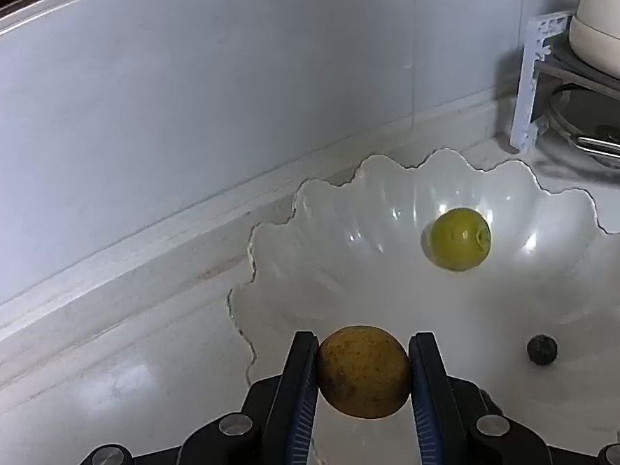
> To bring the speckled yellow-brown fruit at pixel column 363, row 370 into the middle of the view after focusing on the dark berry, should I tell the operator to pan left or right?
left
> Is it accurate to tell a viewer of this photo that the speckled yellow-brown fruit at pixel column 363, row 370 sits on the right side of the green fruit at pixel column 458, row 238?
no
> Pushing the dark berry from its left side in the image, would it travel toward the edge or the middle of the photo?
the edge
